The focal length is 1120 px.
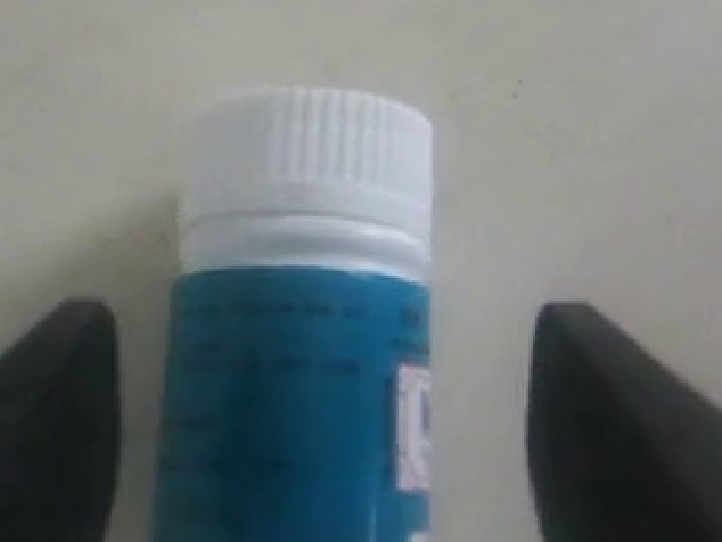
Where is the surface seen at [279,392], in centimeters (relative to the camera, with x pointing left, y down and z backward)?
(1.0, 1.4, -13.6)

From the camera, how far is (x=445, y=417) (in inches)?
6.91

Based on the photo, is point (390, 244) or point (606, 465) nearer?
point (606, 465)

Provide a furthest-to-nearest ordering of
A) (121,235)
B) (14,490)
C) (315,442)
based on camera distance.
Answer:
(121,235) → (315,442) → (14,490)

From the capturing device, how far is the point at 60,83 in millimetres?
177

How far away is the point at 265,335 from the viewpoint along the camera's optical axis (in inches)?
5.42

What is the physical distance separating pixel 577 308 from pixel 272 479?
2.63 inches

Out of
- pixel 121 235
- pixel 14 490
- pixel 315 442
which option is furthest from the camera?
pixel 121 235

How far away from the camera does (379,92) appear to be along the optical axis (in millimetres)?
185

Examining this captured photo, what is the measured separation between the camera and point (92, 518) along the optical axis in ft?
0.370

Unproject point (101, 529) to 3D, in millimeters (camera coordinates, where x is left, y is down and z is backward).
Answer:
(27, 26, -119)

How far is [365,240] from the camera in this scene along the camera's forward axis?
14.3 cm

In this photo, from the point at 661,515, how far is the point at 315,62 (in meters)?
0.114

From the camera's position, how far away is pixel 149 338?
17.1 cm

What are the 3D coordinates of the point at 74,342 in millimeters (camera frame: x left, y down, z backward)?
(27, 7, -105)

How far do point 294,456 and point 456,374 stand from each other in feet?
0.158

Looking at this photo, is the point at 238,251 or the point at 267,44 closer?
the point at 238,251

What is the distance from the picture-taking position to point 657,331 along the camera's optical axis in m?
0.183

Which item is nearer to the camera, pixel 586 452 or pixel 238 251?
pixel 586 452

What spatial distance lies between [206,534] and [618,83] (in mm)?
105

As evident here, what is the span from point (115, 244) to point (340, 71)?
47 millimetres

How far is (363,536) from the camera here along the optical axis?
0.135m

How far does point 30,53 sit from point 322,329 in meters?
0.075
